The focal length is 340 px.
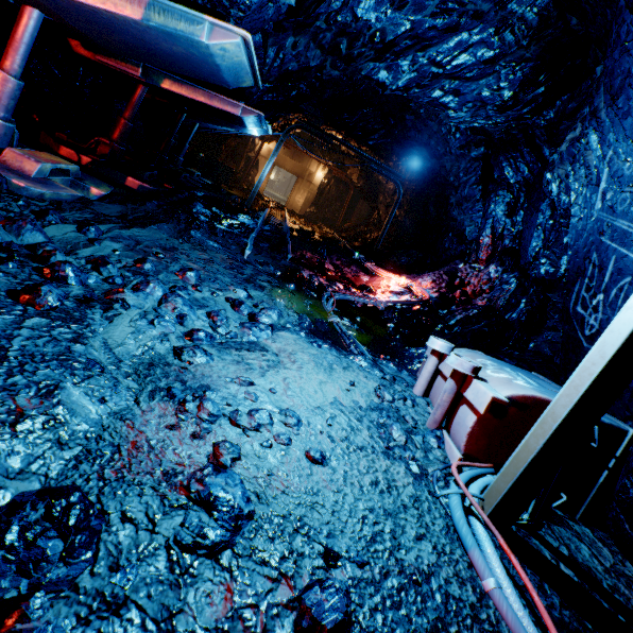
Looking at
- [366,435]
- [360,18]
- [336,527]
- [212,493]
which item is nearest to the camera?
[212,493]

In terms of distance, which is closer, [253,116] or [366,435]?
[366,435]

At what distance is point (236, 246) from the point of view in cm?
603

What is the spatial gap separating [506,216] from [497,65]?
403 cm

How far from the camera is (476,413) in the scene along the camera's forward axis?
8.78 feet

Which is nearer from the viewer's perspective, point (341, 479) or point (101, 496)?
point (101, 496)

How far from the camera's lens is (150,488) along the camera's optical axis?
131cm

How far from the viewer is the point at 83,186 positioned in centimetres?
425

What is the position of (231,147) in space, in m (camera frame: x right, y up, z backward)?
(-4.67, 9.18, -18.50)

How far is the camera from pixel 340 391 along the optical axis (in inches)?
112

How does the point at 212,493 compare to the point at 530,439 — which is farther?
the point at 530,439

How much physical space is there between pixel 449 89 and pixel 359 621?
19.5ft

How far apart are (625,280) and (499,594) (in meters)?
3.11

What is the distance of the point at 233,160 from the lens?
21103mm

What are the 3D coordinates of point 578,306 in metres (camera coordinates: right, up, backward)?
(3.04, 0.11, -4.02)

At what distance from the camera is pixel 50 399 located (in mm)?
1395

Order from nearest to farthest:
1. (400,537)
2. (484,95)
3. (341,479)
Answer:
(400,537) → (341,479) → (484,95)

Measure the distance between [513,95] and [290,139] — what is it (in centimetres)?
2076

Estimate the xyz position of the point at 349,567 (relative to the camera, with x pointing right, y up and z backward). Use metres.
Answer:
(0.14, -1.06, -1.41)

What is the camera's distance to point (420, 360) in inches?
185

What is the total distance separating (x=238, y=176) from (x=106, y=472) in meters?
22.6

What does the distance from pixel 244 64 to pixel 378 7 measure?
6.56 feet

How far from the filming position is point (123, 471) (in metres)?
1.33
